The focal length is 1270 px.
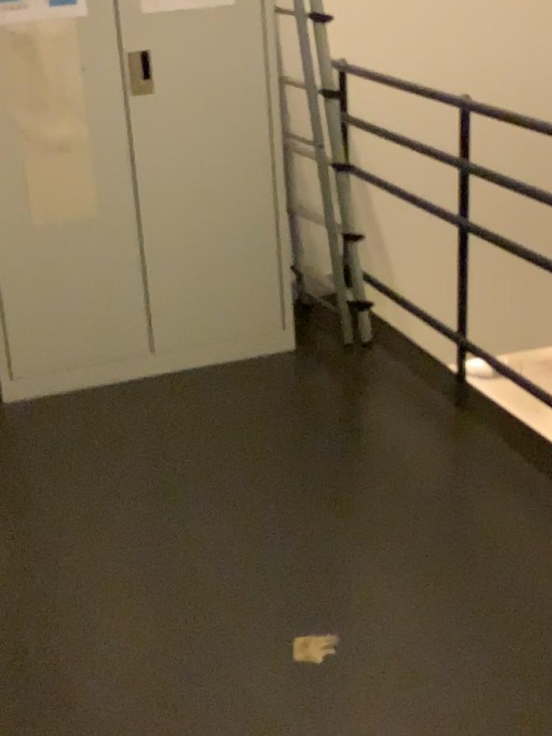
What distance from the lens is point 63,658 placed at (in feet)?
8.86

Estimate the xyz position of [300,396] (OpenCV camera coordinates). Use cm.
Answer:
(8, 9, 395)

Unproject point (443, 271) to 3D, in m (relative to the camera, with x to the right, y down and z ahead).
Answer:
(0.53, -0.30, 4.01)

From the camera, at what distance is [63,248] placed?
12.9ft

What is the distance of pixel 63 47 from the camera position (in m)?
3.73

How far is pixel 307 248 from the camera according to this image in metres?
4.25

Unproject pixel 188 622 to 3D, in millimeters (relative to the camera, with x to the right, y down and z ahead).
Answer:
(-191, 553, 2799)

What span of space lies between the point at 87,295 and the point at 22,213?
0.35 metres

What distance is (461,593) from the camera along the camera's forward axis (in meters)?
2.85

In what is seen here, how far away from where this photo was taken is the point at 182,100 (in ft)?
12.9

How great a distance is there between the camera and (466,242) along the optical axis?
3.84 meters

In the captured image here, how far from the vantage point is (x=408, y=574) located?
9.63ft

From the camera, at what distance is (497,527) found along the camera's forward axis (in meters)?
3.12
